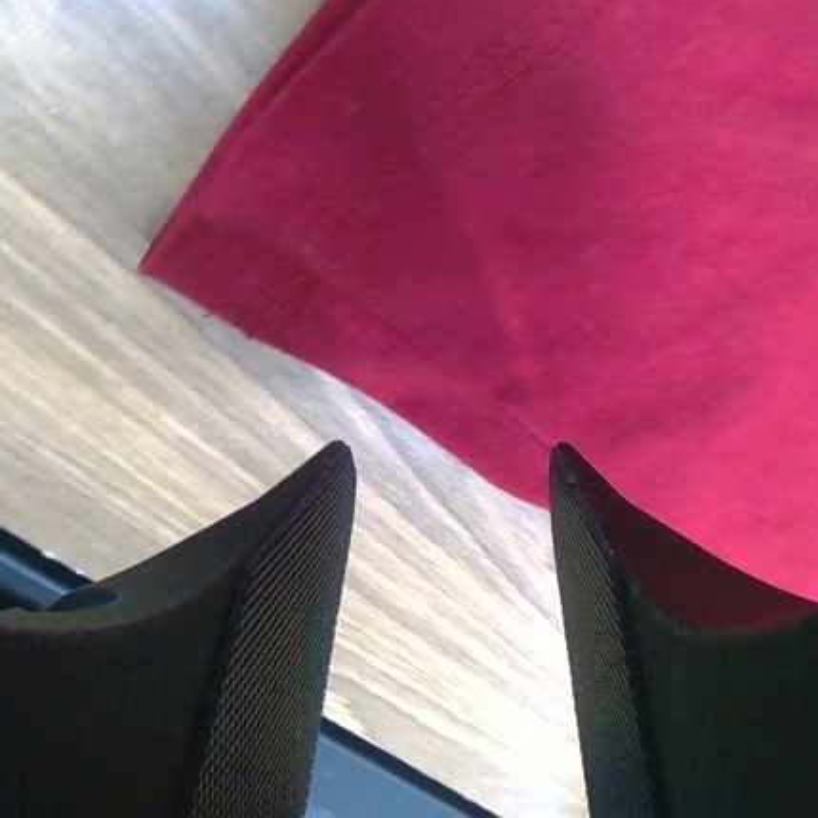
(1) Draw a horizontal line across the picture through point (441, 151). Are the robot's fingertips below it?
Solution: Yes.
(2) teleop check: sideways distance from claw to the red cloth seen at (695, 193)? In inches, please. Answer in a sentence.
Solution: The left/right displacement of the red cloth seen at (695, 193) relative to the tool tip is 1.8 in right.
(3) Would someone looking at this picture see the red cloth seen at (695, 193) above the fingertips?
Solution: Yes.
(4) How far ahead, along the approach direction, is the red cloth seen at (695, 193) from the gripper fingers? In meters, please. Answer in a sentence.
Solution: Counting only the direction the gripper points, the red cloth seen at (695, 193) is ahead of the jaw tips by 0.031 m.
